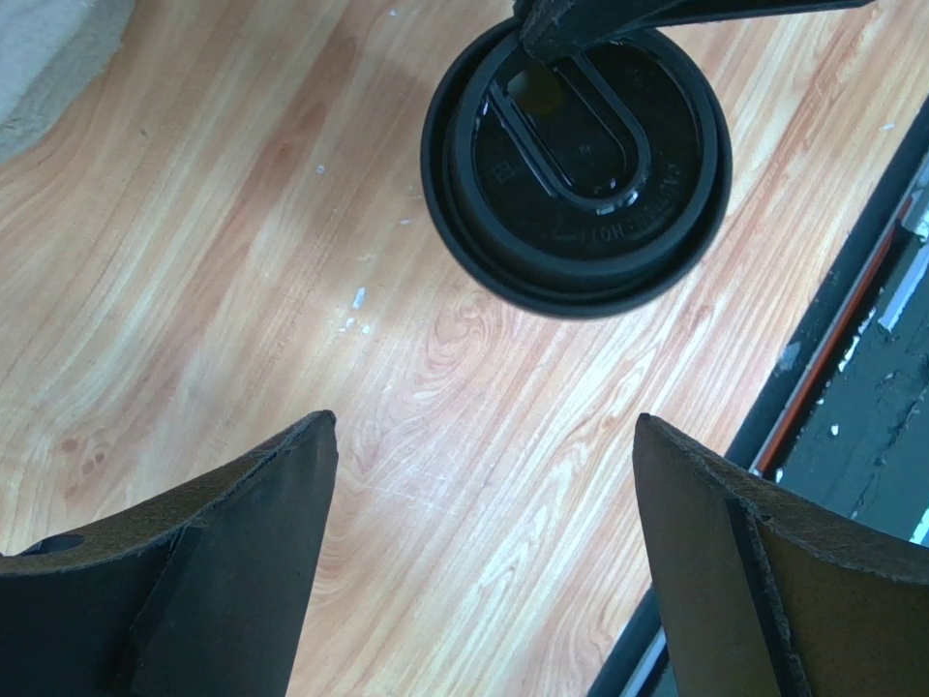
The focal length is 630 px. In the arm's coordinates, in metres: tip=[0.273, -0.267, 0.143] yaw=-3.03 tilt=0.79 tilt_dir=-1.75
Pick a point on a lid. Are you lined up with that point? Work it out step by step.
Lid: at (578, 160)
Spot straight below the gripper: (399, 359)
Gap right in the image: about 0.033 m
Gap up in the image: about 0.069 m
Image right, in the arm's axes = (cos(yaw), sin(yaw)) = (cos(-3.03), sin(-3.03)) = (-0.994, -0.111)
Image up, in the arm's axes = (-sin(yaw), cos(yaw)) = (0.111, -0.994)
Move = gap right * image right + gap up * image up = 0.033 * (-0.994, -0.111) + 0.069 * (0.111, -0.994) = (-0.025, -0.072) m
Goal = tip + move = (0.273, -0.267) + (-0.025, -0.072) = (0.248, -0.339) m
Length of the move = sqrt((-0.025)^2 + (-0.072)^2) = 0.076 m
Lined up (within 0.02 m)? 0.076 >= 0.02, so no
